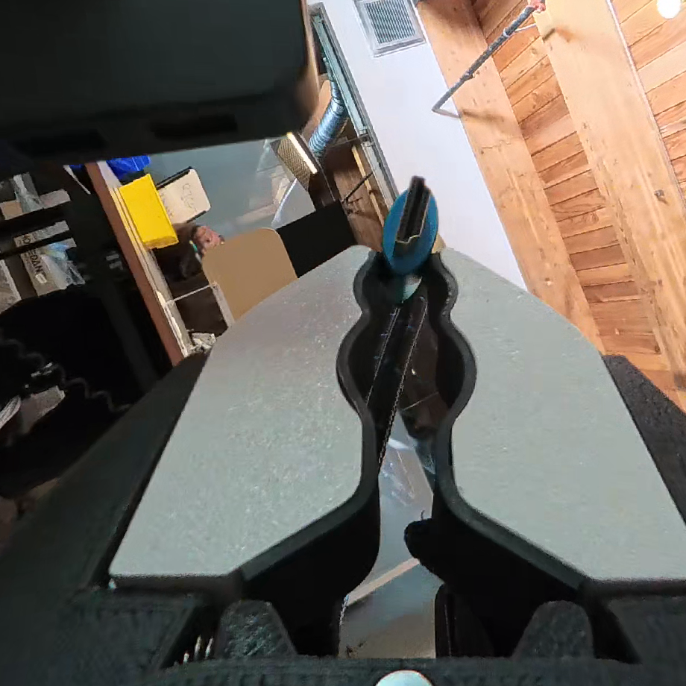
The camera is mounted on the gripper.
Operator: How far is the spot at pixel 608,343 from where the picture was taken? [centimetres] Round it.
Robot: 422 cm
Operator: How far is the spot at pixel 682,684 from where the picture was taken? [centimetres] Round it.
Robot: 5 cm
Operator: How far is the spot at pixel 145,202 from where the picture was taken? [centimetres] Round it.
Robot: 199 cm
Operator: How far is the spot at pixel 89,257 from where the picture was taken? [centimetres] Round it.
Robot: 169 cm
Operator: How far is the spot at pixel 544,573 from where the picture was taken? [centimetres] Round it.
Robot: 7 cm
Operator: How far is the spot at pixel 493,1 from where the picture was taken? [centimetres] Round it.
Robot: 378 cm
